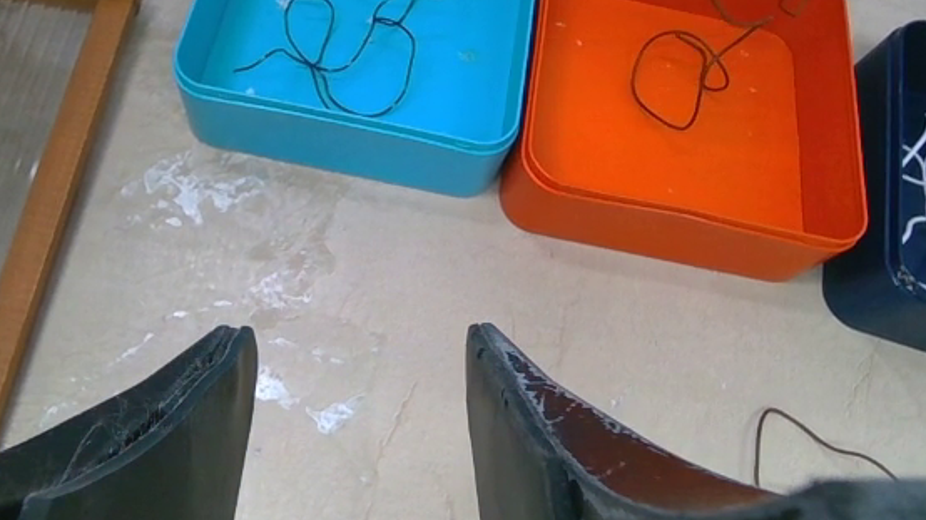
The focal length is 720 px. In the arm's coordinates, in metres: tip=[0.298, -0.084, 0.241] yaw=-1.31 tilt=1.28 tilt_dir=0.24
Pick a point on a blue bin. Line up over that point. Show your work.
Blue bin: pixel (432, 146)
Where the gripper would land: (336, 470)
Error right in the picture ~ 0.042 m
Error up in the picture ~ 0.152 m
Picture right, in the arm's axes = (cos(yaw), sin(yaw)) = (cos(-1.31), sin(-1.31)) = (0.258, -0.966)
Picture up, in the arm's axes = (-sin(yaw), cos(yaw)) = (0.966, 0.258)
Move = error right * picture right + error up * picture up = 0.042 * (0.258, -0.966) + 0.152 * (0.966, 0.258) = (0.158, -0.001) m
Target = tip + move = (0.298, -0.084) + (0.158, -0.001) = (0.456, -0.085) m
Distance to move = sqrt(0.158**2 + (-0.001)**2) = 0.158 m
Lined up before moving (within 0.02 m)? 0.158 >= 0.02, so no
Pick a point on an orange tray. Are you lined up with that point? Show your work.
Orange tray: pixel (732, 194)
Where the gripper would land: (336, 470)
Error right in the picture ~ 0.232 m
Error up in the picture ~ 0.160 m
Picture right, in the arm's axes = (cos(yaw), sin(yaw)) = (cos(-1.31), sin(-1.31)) = (0.258, -0.966)
Picture up, in the arm's axes = (-sin(yaw), cos(yaw)) = (0.966, 0.258)
Move = error right * picture right + error up * picture up = 0.232 * (0.258, -0.966) + 0.160 * (0.966, 0.258) = (0.214, -0.183) m
Target = tip + move = (0.298, -0.084) + (0.214, -0.183) = (0.512, -0.267) m
Distance to move = sqrt(0.214**2 + (-0.183)**2) = 0.282 m
Lined up (within 0.02 m)? 0.282 >= 0.02, so no
